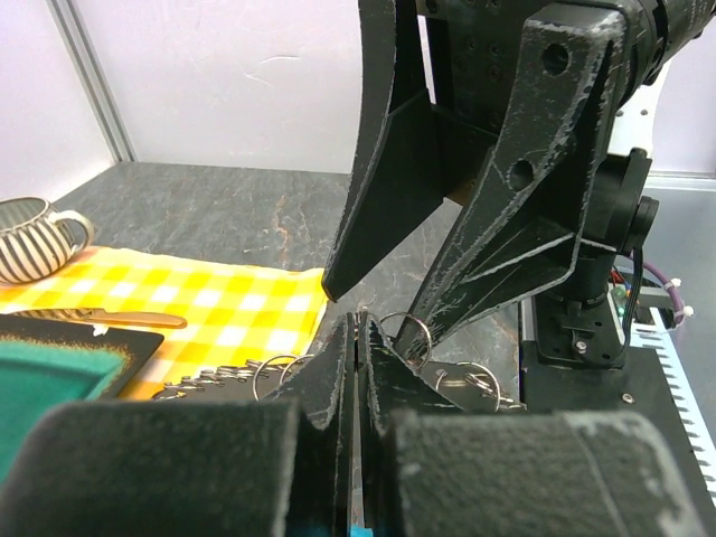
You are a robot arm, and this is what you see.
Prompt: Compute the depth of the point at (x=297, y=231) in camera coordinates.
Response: That's 22.7 inches.

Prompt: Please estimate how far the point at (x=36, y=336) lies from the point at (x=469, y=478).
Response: They're about 19.7 inches apart.

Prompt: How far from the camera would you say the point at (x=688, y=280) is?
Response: The depth is 17.8 inches.

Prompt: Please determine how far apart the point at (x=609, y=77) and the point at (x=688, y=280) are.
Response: Looks like 17.4 inches.

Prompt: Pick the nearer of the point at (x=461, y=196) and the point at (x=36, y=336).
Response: The point at (x=461, y=196) sits closer.

